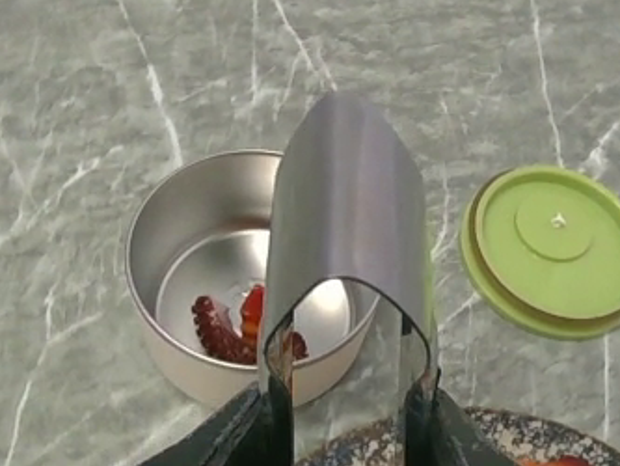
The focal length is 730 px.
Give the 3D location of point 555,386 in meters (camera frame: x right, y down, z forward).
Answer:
(0.132, 0.082, 0.376)

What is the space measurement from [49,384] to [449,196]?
0.245 meters

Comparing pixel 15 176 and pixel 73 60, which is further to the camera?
pixel 73 60

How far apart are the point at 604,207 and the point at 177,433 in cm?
28.1

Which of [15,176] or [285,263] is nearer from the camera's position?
[285,263]

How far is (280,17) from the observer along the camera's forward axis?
50.9 centimetres

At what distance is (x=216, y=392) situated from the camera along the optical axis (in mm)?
333

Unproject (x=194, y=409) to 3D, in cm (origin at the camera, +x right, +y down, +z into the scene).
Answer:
(-5.6, 8.6, 35.3)

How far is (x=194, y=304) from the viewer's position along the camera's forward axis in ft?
1.181

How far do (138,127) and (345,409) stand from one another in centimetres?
20.7

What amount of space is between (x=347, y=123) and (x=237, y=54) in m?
0.357

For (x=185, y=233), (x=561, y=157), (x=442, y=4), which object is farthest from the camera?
(x=442, y=4)

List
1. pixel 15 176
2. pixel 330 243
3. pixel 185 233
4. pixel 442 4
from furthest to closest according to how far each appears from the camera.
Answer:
pixel 442 4 > pixel 15 176 > pixel 185 233 > pixel 330 243

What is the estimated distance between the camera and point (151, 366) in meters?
0.362

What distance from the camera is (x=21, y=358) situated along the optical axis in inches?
14.14

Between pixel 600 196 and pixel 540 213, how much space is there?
0.139 feet

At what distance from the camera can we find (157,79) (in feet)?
1.533

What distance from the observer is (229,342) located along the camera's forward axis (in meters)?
0.351

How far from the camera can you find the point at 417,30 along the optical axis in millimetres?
518

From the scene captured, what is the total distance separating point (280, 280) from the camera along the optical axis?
0.140m

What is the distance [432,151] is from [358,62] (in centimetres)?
8.4

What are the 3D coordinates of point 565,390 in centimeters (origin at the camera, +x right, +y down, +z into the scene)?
(13.7, 8.4, 37.5)

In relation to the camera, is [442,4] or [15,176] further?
[442,4]
